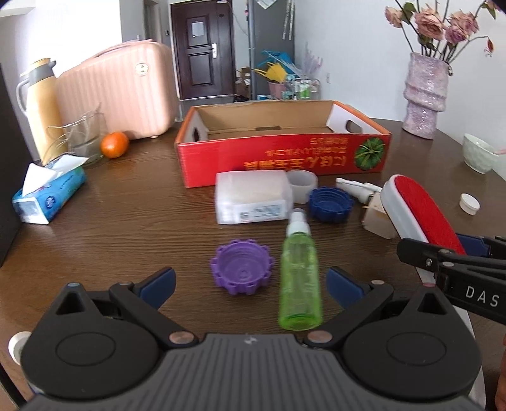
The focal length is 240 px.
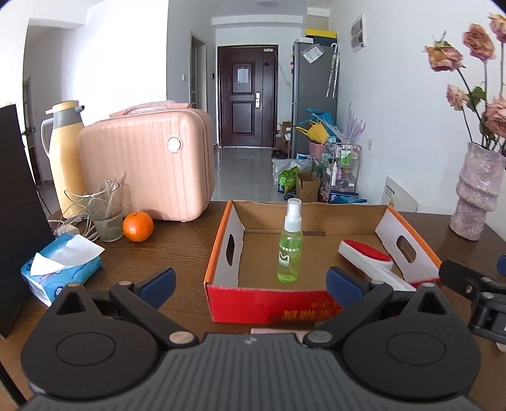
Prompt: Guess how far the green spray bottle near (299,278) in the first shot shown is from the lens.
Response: 18.0 centimeters.

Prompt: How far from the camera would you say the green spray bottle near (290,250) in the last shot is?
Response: 31.4 centimeters.

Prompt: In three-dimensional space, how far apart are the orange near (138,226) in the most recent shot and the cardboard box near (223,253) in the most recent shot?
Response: 20.2 centimeters.

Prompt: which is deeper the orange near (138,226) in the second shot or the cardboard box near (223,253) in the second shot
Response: The orange.

